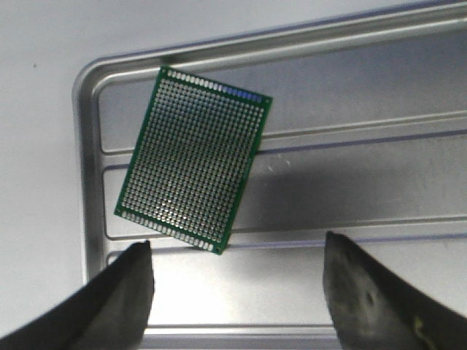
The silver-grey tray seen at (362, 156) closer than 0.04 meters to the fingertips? No.
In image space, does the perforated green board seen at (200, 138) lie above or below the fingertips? In the picture, the perforated green board seen at (200, 138) is above the fingertips.
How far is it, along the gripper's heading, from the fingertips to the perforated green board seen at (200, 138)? 7.0 centimeters in the pointing direction.
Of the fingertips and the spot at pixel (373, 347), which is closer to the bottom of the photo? The spot at pixel (373, 347) is nearer the bottom of the photo than the fingertips.
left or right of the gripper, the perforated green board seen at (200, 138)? Left for the perforated green board seen at (200, 138).
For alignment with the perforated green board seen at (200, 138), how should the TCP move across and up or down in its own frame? Go 1.7 centimeters to the left and 2.3 centimeters up.
